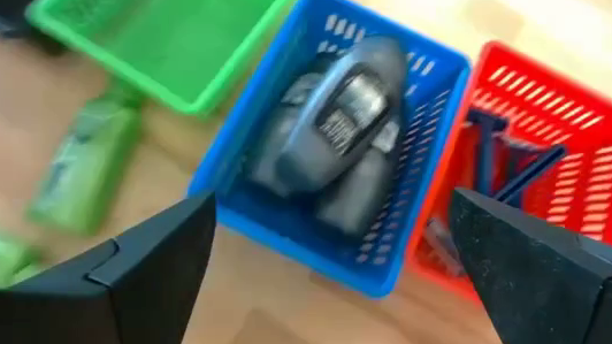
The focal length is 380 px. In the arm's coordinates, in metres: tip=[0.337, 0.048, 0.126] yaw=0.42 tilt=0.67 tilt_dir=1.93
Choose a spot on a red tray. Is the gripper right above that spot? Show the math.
Red tray: at (583, 124)
Spot straight below the gripper: (313, 240)
Offset right in the image ~ 0.178 m
Offset up in the image ~ 0.076 m
Image right, in the arm's axes = (cos(yaw), sin(yaw)) = (cos(0.42), sin(0.42)) = (0.913, 0.408)
Image up, in the arm's axes = (-sin(yaw), cos(yaw)) = (-0.408, 0.913)
Move = offset right * image right + offset up * image up = 0.178 * (0.913, 0.408) + 0.076 * (-0.408, 0.913) = (0.132, 0.142) m
New position = tip + move = (0.337, 0.048) + (0.132, 0.142) = (0.469, 0.190) m
Distance to move = sqrt(0.132**2 + 0.142**2) = 0.194 m
Lined up (within 0.02 m)? 0.194 >= 0.02, so no
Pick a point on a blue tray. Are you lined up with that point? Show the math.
Blue tray: at (283, 212)
Spot straight below the gripper: (313, 240)
Offset right in the image ~ -0.018 m
Offset up in the image ~ 0.017 m
Image right, in the arm's axes = (cos(yaw), sin(yaw)) = (cos(0.42), sin(0.42)) = (0.913, 0.408)
Image up, in the arm's axes = (-sin(yaw), cos(yaw)) = (-0.408, 0.913)
Move = offset right * image right + offset up * image up = -0.018 * (0.913, 0.408) + 0.017 * (-0.408, 0.913) = (-0.023, 0.008) m
New position = tip + move = (0.337, 0.048) + (-0.023, 0.008) = (0.314, 0.056) m
Distance to move = sqrt((-0.023)**2 + 0.008**2) = 0.024 m
Lined up (within 0.02 m)? 0.024 >= 0.02, so no
